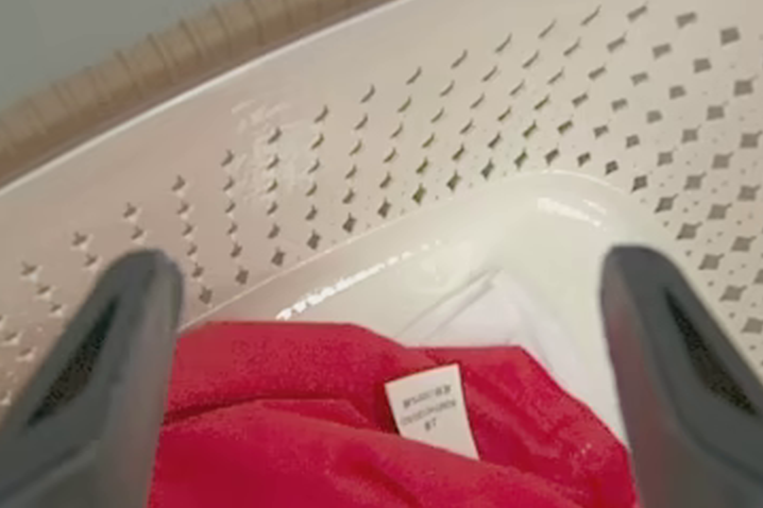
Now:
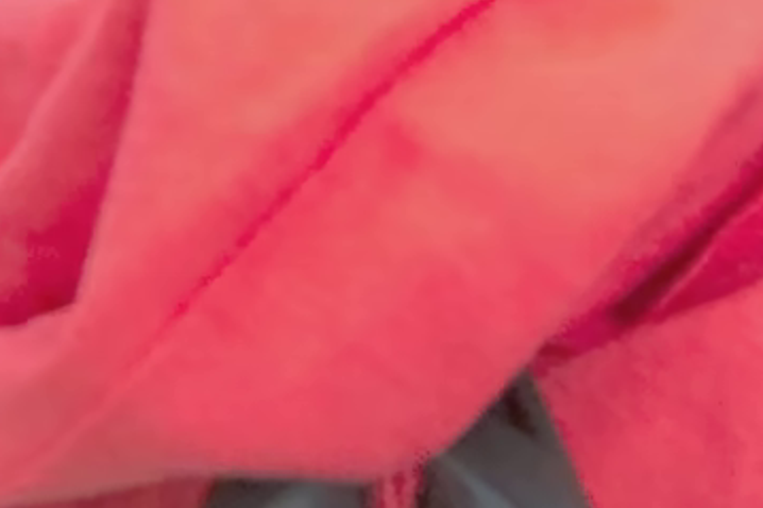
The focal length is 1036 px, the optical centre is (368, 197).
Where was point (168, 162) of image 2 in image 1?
moved
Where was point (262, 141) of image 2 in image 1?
moved
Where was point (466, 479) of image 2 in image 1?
moved
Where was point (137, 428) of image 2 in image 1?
moved
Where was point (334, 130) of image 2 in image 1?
moved
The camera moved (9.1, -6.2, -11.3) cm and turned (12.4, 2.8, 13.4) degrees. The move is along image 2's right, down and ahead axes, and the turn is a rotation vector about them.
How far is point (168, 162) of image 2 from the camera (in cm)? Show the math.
Match in image 1: it moved, so can't triangulate
Depth by eye ≈ 7.8 cm
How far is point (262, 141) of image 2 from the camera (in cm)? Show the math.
Match in image 1: it moved, so can't triangulate
Depth by eye ≈ 7.7 cm
